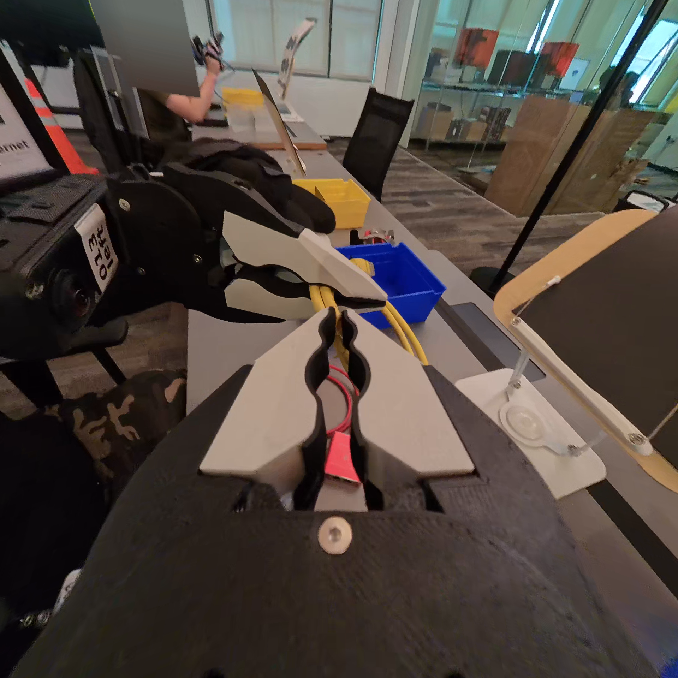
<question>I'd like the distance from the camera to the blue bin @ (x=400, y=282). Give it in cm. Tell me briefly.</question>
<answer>The camera is 75.9 centimetres from the blue bin @ (x=400, y=282).</answer>
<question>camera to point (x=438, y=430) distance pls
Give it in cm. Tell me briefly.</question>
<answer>Close to 7.3 centimetres.</answer>
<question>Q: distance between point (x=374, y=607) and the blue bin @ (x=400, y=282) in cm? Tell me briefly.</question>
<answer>75.9 centimetres</answer>
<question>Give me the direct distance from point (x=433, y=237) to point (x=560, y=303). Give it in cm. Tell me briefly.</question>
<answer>About 236.8 centimetres.</answer>
